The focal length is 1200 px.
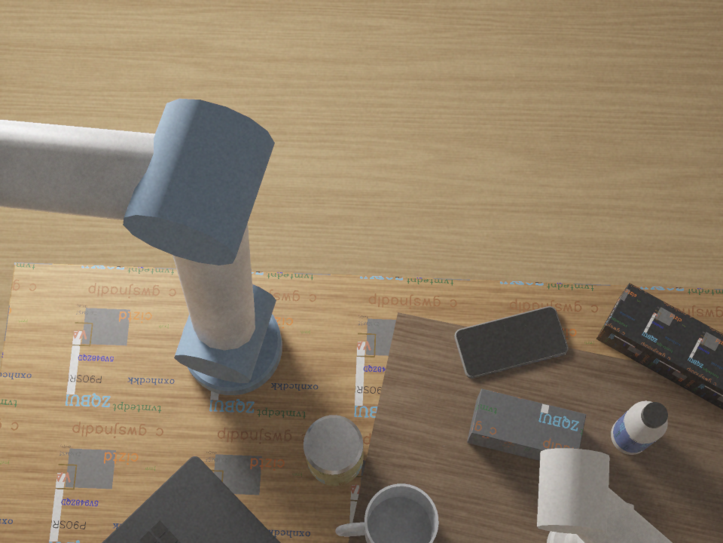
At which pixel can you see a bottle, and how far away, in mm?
(639, 427), 1480 mm

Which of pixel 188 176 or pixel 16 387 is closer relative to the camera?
pixel 188 176

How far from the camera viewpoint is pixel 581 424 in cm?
152.9

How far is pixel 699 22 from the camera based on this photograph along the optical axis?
256.4cm

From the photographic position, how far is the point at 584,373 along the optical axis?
1623 millimetres

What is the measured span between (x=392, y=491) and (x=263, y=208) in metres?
1.04

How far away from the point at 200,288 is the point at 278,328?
39.1cm

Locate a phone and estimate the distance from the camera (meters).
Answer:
(510, 342), 1.628 meters

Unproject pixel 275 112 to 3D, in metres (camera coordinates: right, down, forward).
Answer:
(-0.179, -0.329, 2.502)

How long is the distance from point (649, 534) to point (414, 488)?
430 mm

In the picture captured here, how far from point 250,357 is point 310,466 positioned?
15.5cm

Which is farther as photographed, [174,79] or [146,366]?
[174,79]

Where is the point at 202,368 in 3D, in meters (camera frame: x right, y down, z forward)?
(-0.203, 0.124, 1.541)

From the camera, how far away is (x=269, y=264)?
94.49 inches

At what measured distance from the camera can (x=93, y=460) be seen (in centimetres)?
159.1

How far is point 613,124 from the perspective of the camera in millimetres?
2492

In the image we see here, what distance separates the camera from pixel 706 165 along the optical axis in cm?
246.3

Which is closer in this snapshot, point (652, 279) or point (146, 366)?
point (146, 366)

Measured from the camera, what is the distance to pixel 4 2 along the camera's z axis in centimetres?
258.2
